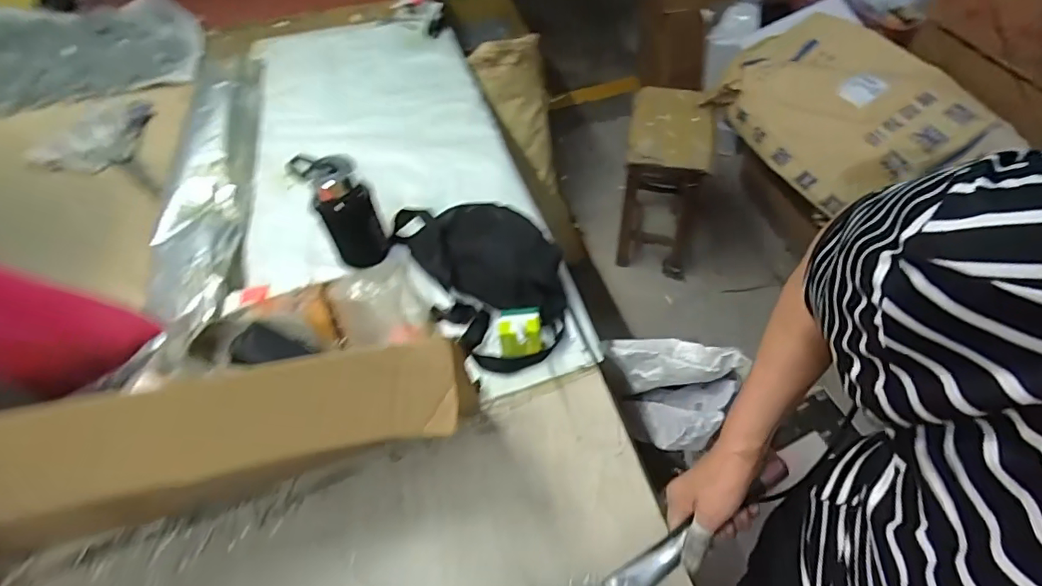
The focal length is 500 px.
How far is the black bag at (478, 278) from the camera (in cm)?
73.1
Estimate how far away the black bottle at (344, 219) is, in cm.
75.2
